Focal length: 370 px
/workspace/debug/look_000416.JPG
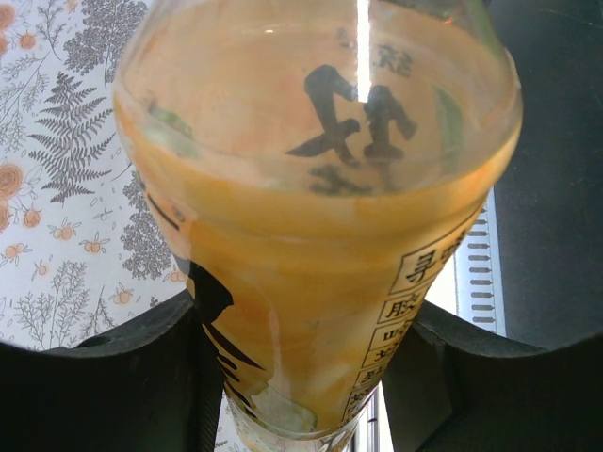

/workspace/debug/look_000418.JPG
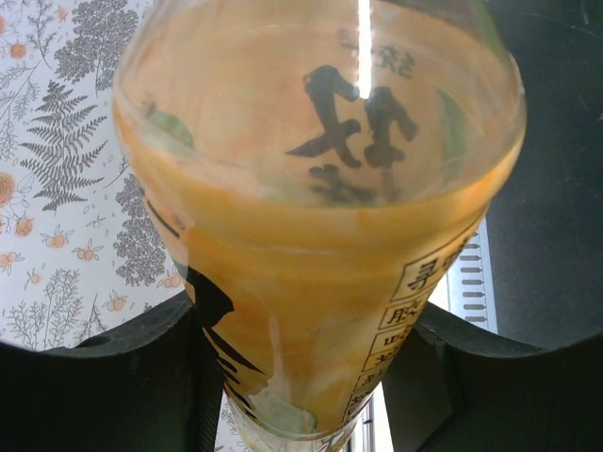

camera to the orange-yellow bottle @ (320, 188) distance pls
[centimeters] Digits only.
5.9

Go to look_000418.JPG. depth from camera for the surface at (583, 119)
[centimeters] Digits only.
36.0

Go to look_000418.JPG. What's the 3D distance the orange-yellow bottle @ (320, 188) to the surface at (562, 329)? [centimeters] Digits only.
35.7

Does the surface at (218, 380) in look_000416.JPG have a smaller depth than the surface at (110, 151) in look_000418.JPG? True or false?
True

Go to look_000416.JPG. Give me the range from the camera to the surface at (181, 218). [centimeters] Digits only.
6.3

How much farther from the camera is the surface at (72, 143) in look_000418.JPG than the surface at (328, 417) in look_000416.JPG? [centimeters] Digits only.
28.8

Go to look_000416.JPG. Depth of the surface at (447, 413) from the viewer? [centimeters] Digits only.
7.0

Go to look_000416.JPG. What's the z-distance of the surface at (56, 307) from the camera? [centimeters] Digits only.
35.8

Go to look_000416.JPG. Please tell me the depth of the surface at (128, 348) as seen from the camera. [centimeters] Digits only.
6.5

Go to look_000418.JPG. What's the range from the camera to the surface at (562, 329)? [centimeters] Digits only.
31.7

